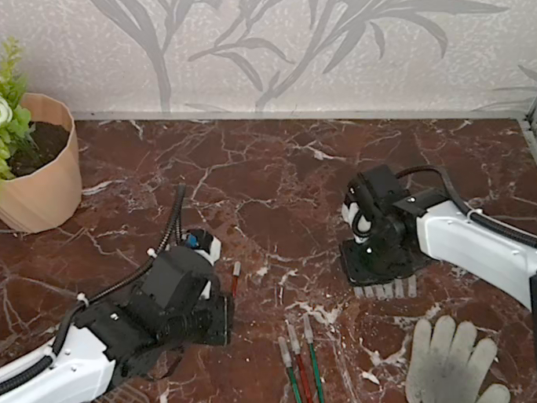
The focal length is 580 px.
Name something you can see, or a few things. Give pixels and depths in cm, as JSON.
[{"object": "terracotta flower pot", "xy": [45, 188], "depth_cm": 91.6}]
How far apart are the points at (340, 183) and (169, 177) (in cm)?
33.5
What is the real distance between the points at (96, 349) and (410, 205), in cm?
39.7
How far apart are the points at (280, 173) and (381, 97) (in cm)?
29.6
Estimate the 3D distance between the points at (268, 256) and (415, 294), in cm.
25.6
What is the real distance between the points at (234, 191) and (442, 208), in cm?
50.1
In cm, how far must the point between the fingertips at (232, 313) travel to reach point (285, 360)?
13.2
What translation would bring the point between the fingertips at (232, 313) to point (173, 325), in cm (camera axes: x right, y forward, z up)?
-6.8, -16.3, 2.6
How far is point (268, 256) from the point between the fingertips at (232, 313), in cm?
20.0
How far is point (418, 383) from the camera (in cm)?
87.1
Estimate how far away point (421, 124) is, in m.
1.226
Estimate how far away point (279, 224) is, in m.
1.067
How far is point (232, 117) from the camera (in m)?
1.246
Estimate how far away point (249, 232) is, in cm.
105.1
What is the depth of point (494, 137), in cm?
120.3
